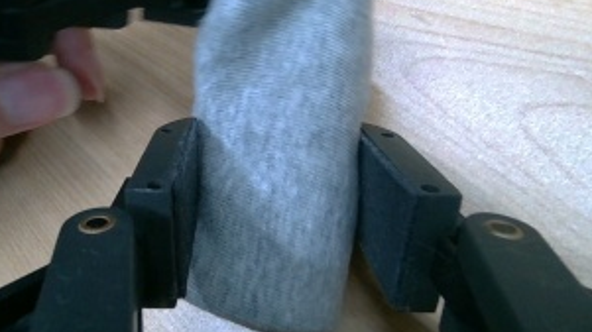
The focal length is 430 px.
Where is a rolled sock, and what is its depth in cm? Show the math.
Pixel: (278, 150)
Edge pixels: (201, 139), (356, 149)
Apparent size = √((356 - 201)² + (149 - 139)²) = 155 px
Physical size ≈ 3.2 cm
Distance = focal length × physical size / apparent size = 430 × 3.2 / 155 = 8.9 cm
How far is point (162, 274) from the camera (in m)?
0.070
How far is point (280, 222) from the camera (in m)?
0.079
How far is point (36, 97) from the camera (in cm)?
10.6
